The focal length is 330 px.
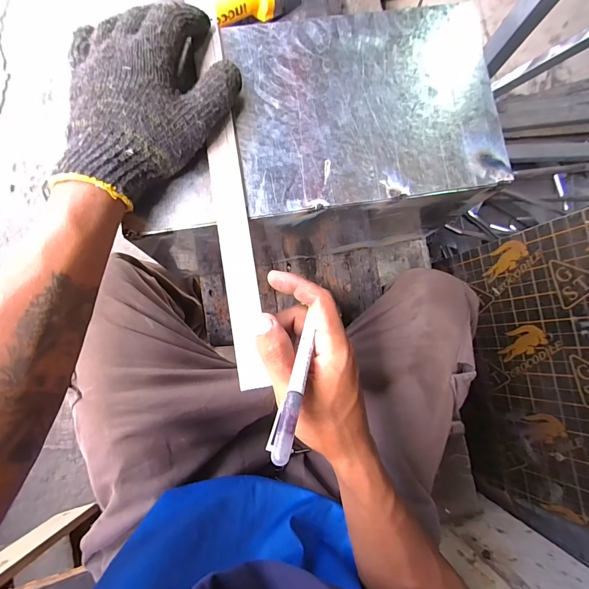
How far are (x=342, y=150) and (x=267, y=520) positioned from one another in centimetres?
36.0

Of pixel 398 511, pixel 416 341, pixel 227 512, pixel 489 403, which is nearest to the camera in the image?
pixel 398 511

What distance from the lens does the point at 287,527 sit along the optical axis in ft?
1.055

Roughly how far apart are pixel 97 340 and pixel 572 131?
148.0 centimetres

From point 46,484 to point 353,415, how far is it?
0.910m

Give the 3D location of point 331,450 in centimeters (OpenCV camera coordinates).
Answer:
(2.7, 11.6, 24.6)

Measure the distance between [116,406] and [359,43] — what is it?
16.83 inches

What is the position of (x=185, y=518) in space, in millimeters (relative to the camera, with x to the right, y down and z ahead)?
(-95, 195, 283)

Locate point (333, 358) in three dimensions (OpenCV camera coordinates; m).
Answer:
(0.029, 0.047, 0.246)

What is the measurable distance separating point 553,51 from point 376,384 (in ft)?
3.518

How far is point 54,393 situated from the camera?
21.8 cm

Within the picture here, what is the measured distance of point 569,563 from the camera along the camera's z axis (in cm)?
57.1

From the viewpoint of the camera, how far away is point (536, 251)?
0.649m

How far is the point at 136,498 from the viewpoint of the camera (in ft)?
1.160

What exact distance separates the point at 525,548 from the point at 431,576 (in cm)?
52.6

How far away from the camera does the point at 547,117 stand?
1.062 meters

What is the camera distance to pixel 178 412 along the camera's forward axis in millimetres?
354

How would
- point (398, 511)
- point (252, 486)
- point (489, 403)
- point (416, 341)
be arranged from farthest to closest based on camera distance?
point (489, 403) → point (416, 341) → point (252, 486) → point (398, 511)

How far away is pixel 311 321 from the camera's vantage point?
26.1 cm

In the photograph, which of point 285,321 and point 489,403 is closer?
point 285,321

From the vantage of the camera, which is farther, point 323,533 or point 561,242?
point 561,242

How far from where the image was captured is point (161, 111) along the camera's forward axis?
244 mm

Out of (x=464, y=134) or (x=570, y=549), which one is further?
(x=570, y=549)
